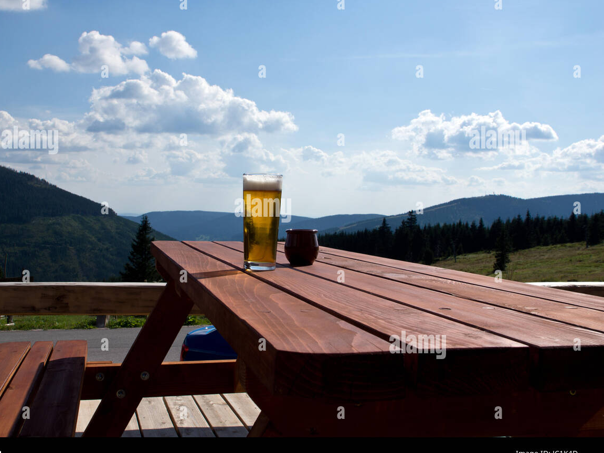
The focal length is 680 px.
Query: Guess how far the table plank @ (410, 323) is from the lens. (Unit: metres)
Result: ~1.28m.
Query: Pixel (437, 406): less than 0.7m from camera?
Result: Nope.
Query: Next, the distance between the table plank @ (410, 323) and the bench support leg @ (140, 363). (Unit: metres)
Result: ~1.35m.
Query: Note to self: check how much farther the bench support leg @ (140, 363) is from the camera than pixel (438, 356). (Unit: metres)
Result: ~1.26m.
Query: Is pixel (562, 366) out past 2m from the camera?
Result: Nope.
Query: Tell me how far into the scene pixel (166, 318) sits, measured from the camera. (Unit: metres)
Result: ~2.45m.
Query: how far pixel (438, 356) from pixel (437, 406)
(Unit: metres)
Result: ~0.15m.
